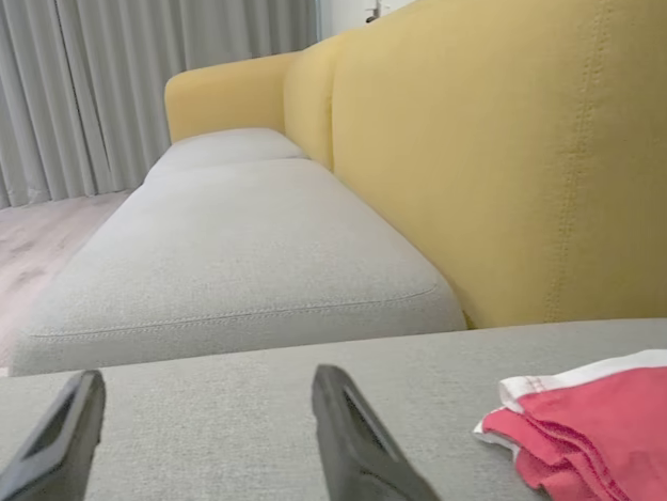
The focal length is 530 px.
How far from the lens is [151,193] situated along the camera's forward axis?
1233mm

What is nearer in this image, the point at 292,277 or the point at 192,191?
the point at 292,277

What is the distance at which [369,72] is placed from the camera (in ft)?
3.882

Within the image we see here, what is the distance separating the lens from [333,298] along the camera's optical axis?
624 millimetres

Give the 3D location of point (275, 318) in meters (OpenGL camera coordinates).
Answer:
(-0.064, -0.077, -0.602)

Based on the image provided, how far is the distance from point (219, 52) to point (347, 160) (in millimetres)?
2385

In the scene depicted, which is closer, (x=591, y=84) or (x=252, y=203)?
(x=591, y=84)

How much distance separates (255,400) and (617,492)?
19.7 cm

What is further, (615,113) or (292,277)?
(292,277)

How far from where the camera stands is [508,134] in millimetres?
634

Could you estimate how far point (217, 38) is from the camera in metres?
3.408

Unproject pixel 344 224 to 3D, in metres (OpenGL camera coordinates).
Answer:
(0.013, 0.037, -0.852)

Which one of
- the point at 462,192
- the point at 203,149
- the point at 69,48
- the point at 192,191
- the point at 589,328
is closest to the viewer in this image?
the point at 589,328

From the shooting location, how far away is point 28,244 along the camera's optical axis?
7.643 ft

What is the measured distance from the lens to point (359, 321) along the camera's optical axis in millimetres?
621

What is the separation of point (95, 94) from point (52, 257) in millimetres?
1670

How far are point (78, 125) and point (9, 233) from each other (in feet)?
3.493

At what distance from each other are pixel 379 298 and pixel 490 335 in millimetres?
204

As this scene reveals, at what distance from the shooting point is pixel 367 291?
642 mm

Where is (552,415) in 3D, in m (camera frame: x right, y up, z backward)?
(0.101, -0.078, -0.266)

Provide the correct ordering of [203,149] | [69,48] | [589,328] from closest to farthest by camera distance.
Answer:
[589,328] → [203,149] → [69,48]

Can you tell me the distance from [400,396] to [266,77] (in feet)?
8.502

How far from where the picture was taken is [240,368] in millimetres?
385
